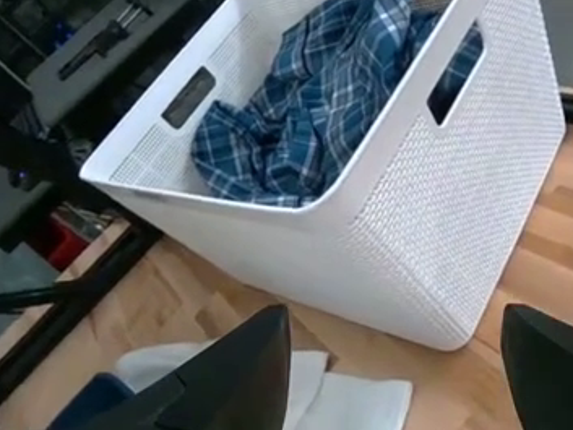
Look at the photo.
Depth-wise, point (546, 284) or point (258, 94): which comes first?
Point (546, 284).

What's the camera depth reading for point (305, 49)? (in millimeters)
560 mm.

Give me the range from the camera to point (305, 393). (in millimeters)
475 mm.

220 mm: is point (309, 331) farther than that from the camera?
Yes.

